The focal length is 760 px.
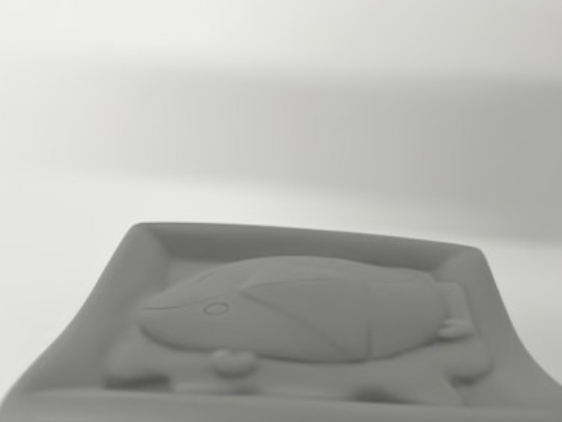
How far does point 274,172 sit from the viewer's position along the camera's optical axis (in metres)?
0.28

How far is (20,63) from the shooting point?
26.7 cm

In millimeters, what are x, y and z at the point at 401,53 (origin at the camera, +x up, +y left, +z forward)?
(55, -42, 260)

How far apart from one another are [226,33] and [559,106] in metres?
0.12

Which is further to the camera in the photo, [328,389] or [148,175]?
[148,175]

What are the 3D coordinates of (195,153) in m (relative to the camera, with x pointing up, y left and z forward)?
(0.021, 0.031, 0.274)

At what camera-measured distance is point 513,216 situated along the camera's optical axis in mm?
275

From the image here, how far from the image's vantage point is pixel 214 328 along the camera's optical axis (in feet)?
0.27

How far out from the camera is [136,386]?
76 mm

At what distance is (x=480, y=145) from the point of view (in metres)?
0.27

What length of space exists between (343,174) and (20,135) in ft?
0.38

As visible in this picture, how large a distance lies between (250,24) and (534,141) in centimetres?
10.8

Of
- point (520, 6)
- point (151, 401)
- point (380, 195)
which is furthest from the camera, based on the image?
point (380, 195)

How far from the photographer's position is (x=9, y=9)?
10.32 inches

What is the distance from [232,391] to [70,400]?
0.051 feet

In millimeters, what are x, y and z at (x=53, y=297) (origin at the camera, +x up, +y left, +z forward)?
(-33, 87, 293)

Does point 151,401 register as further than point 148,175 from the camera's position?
No

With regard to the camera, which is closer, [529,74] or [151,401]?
[151,401]

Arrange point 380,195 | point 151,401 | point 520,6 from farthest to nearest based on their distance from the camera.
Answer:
point 380,195, point 520,6, point 151,401

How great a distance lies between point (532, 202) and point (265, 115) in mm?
102

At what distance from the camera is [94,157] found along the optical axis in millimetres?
276

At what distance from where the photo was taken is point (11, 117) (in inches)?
10.76

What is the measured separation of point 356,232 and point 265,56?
0.07 m
